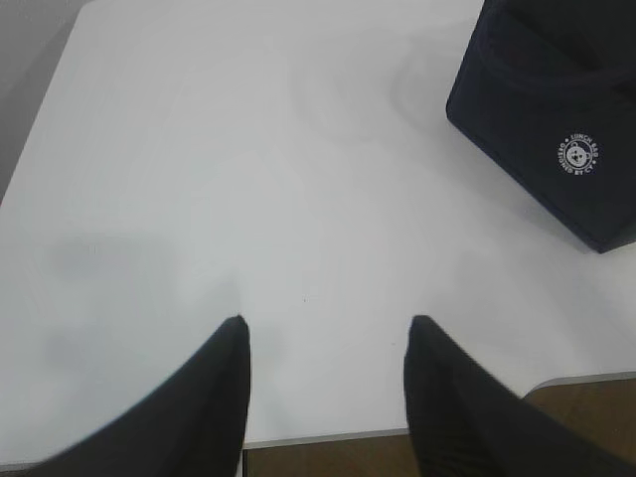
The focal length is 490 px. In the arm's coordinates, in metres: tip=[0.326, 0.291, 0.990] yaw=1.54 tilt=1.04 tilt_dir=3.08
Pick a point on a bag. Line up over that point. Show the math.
Bag: at (556, 110)
Going straight down, the gripper lands: below the image
Offset right in the image ~ 0.189 m
Offset up in the image ~ 0.263 m
Image right, in the arm's axes = (cos(yaw), sin(yaw)) = (cos(1.54), sin(1.54)) = (0.031, 1.000)
Image up, in the arm's axes = (-sin(yaw), cos(yaw)) = (-1.000, 0.031)
Move = offset right * image right + offset up * image up = 0.189 * (0.031, 1.000) + 0.263 * (-1.000, 0.031) = (-0.257, 0.197) m
Target = tip + move = (0.326, 0.291) + (-0.257, 0.197) = (0.069, 0.488) m
Distance to move = sqrt((-0.257)**2 + 0.197**2) = 0.324 m
Lined up before the move (within 0.02 m)? 0.324 >= 0.02, so no
